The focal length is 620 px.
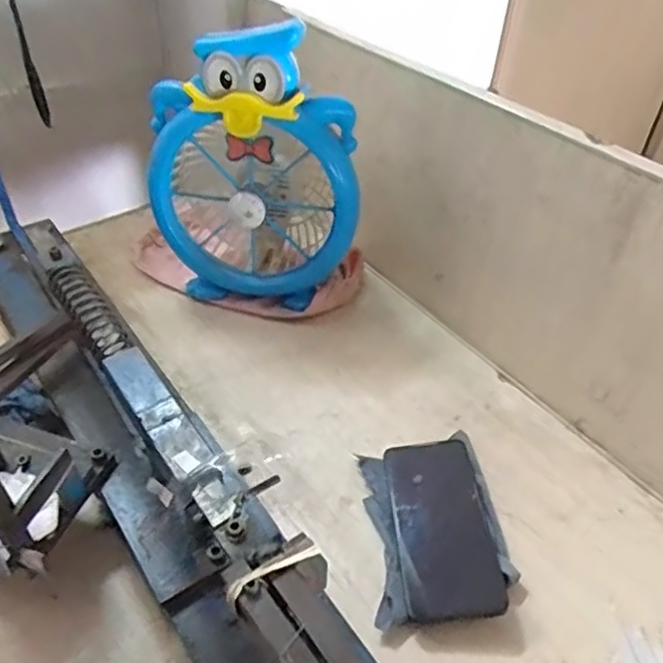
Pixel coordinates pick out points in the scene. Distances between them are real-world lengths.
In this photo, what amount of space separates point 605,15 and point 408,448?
6.258ft

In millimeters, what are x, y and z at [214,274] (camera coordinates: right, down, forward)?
(-134, -66, 715)

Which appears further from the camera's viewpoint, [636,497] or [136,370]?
[636,497]

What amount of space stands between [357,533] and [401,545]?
41 millimetres

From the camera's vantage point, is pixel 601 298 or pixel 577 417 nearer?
pixel 601 298

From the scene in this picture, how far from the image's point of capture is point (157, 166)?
2.143 feet

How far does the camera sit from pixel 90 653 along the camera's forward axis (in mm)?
468

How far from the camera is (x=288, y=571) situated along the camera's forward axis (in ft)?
1.126

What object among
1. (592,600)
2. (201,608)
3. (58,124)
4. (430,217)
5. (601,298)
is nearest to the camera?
(201,608)

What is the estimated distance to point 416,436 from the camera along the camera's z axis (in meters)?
0.617

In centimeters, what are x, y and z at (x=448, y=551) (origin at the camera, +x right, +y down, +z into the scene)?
(9.4, 17.7, 50.3)

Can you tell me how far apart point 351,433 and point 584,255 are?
273mm

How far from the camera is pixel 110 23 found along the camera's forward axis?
0.990 meters

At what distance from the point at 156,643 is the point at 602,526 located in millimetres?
384

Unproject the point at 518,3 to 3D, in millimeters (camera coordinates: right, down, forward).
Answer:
(449, -788, 1498)

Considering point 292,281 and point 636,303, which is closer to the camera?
point 636,303

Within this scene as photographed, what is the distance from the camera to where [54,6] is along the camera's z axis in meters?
0.846

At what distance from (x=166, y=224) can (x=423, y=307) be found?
31.8 cm

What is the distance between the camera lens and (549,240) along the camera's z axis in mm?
583

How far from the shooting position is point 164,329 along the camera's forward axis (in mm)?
748

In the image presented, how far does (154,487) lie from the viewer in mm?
392

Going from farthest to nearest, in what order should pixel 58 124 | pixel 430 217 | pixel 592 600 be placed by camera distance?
pixel 58 124 > pixel 430 217 > pixel 592 600

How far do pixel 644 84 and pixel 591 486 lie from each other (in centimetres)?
189.4
